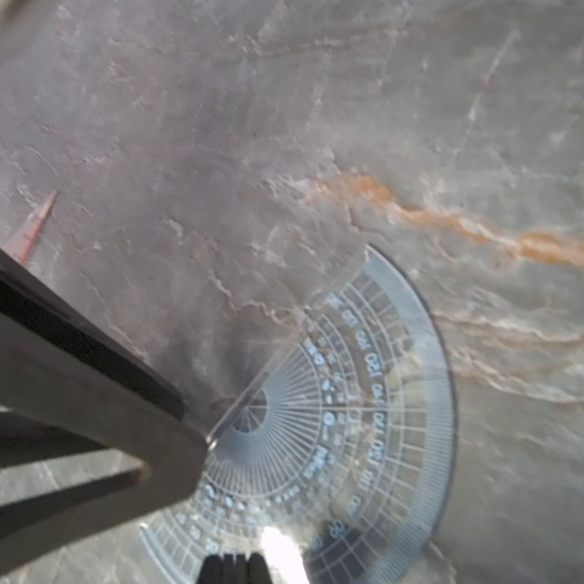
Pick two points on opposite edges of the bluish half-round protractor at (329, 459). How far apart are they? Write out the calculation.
Real size ~ 5.7 cm
Opposite edges: (243, 393), (431, 538)
Apparent size = sqrt((431 - 243)**2 + (538 - 393)**2) = 237 px
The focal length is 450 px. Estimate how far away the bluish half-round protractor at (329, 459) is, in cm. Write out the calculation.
Depth = focal length * real size / apparent size = 450 * 5.7 / 237 = 10.8 cm
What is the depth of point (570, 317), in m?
0.091
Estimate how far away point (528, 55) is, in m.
0.106
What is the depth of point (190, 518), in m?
0.132
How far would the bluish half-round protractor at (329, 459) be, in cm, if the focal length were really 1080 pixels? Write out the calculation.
Depth = focal length * real size / apparent size = 1080 * 5.7 / 237 = 26.0 cm
